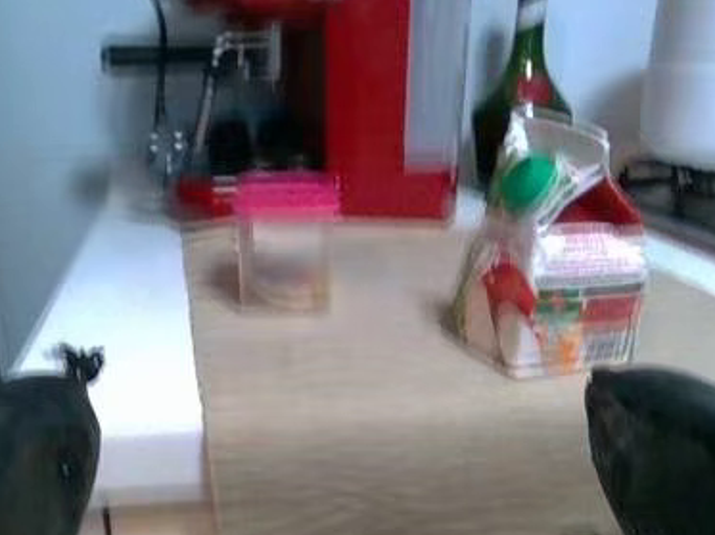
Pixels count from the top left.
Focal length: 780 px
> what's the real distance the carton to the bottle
approx 498 millimeters
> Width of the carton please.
I'd estimate 79 millimeters.
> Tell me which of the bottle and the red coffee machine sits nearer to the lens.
The red coffee machine.
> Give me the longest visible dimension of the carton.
Roughly 123 millimeters at its longest.
